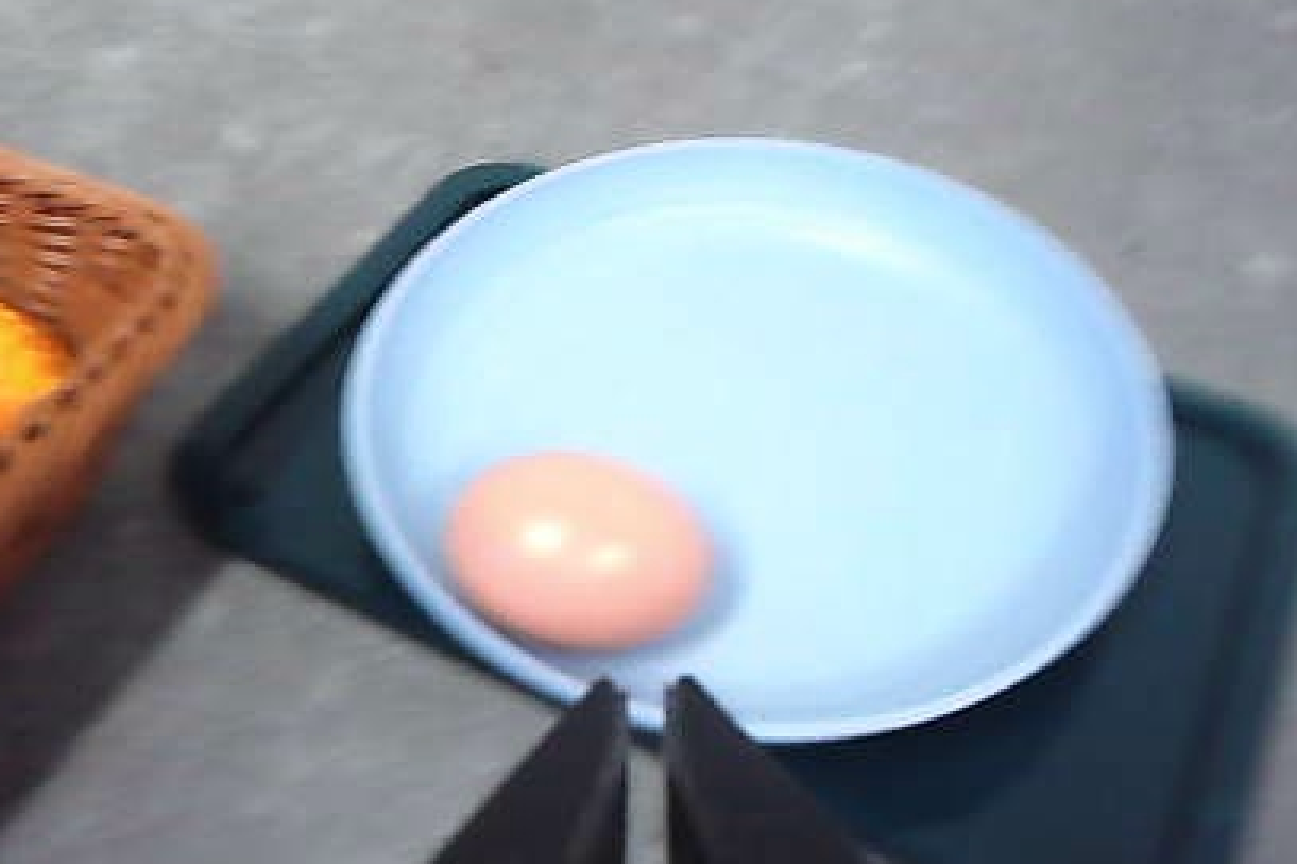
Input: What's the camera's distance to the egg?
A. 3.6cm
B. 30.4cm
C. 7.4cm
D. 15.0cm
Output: B.
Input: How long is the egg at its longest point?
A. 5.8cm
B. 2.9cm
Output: A.
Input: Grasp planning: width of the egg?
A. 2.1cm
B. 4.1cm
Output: B.
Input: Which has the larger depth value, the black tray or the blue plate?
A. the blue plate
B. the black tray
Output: A.
